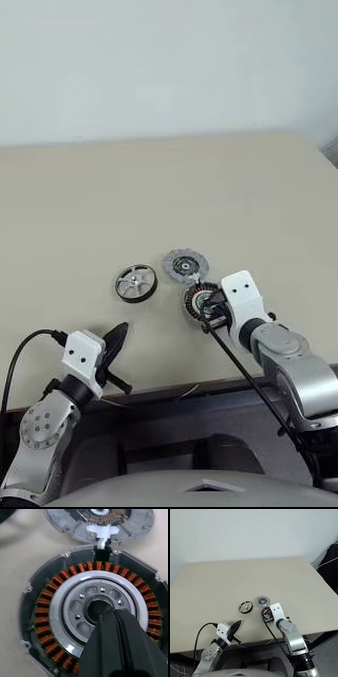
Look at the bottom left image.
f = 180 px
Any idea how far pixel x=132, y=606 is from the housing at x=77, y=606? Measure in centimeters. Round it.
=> 3 cm
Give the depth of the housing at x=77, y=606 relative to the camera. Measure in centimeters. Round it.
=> 11 cm
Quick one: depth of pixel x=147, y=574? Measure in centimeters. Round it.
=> 12 cm
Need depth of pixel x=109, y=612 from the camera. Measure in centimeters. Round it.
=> 9 cm
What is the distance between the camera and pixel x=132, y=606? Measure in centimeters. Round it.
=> 11 cm
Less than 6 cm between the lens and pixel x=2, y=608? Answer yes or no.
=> No
